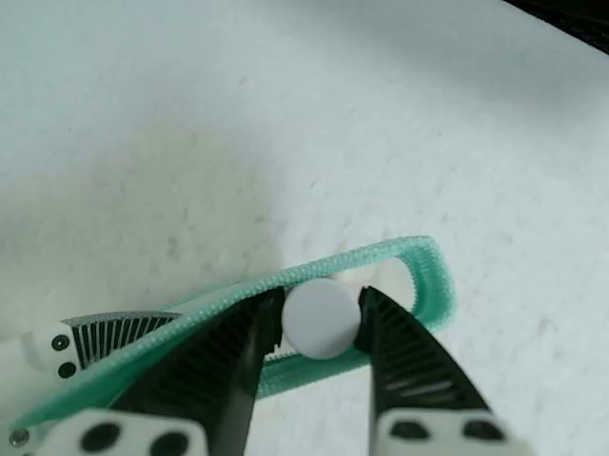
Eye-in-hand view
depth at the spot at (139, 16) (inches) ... 14
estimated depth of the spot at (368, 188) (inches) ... 13
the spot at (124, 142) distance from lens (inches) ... 13
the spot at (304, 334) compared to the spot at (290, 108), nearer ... spot at (304, 334)
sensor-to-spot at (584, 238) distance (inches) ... 13
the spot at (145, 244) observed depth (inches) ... 13
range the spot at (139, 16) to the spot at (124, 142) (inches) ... 4
